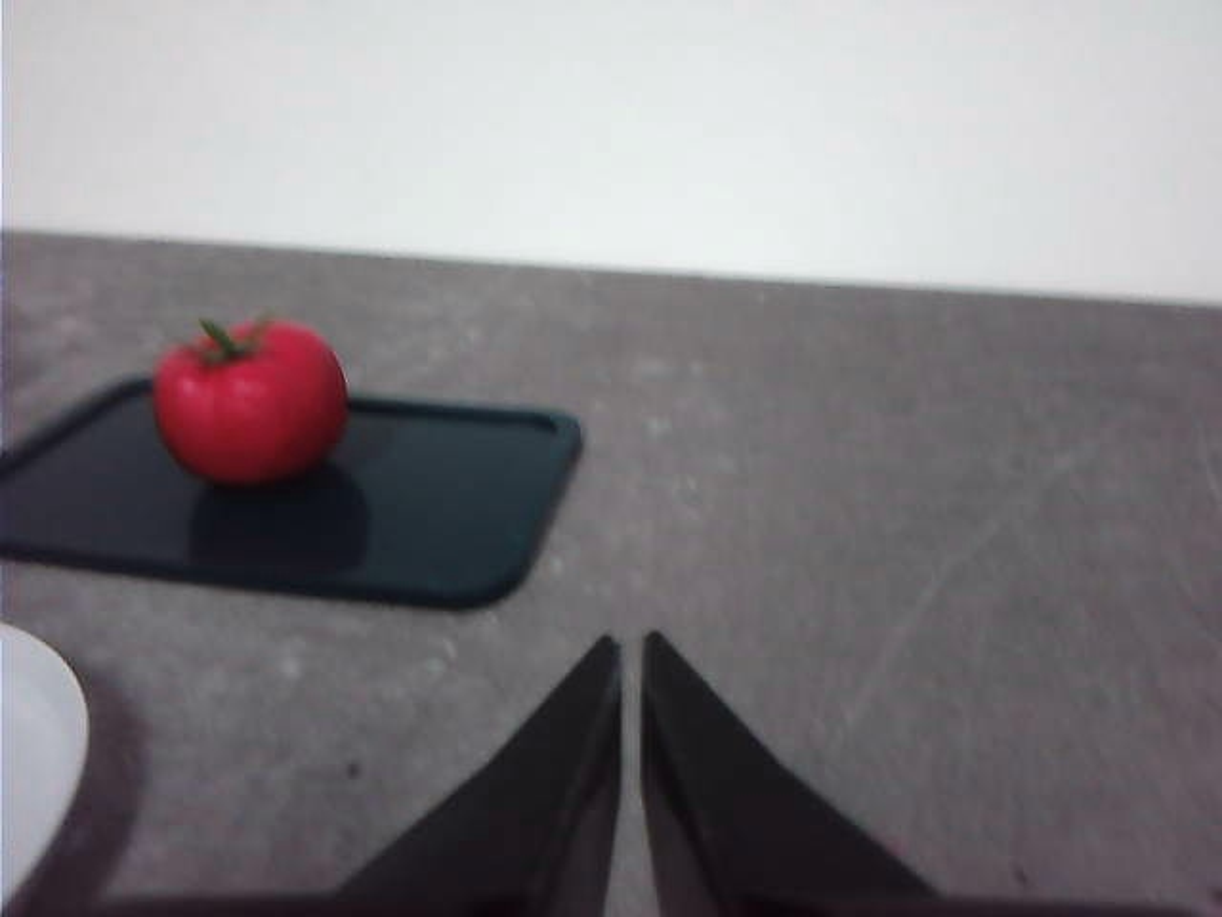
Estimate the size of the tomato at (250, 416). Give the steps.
Physical size ≈ 7.4 cm
Edge pixels: (250, 323), (250, 484)
Size in pixels = 484 - 323 = 161 px
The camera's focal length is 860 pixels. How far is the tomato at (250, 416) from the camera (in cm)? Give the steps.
Depth = focal length * physical size / size in pixels = 860 * 7.4 / 161 = 39.5 cm
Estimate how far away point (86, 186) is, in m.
0.738
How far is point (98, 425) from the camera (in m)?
0.452
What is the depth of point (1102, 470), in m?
0.440
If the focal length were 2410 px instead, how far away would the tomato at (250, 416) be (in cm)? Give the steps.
Depth = focal length * physical size / size in pixels = 2410 * 7.4 / 161 = 110.8 cm
